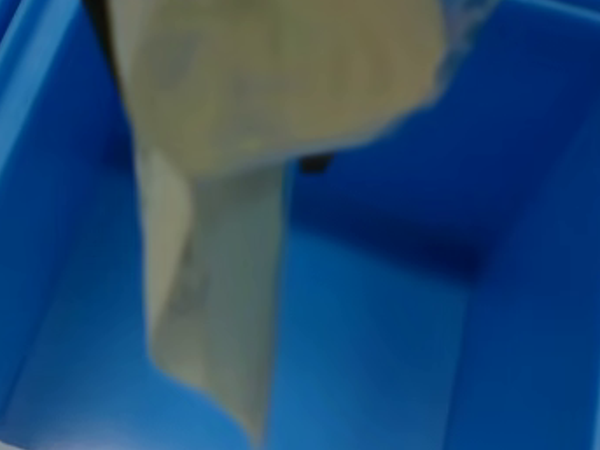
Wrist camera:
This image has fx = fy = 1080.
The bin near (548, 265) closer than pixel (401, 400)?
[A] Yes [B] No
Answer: [A]
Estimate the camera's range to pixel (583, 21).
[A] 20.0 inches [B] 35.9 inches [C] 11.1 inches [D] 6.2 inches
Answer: [C]
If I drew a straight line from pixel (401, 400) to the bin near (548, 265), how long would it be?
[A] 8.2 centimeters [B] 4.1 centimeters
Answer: [A]
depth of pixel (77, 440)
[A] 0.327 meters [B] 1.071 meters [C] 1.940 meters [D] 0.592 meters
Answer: [A]
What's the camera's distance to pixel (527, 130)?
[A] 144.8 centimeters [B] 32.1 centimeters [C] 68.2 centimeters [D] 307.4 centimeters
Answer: [B]
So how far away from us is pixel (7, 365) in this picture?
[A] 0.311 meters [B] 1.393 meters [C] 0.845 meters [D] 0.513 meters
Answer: [A]
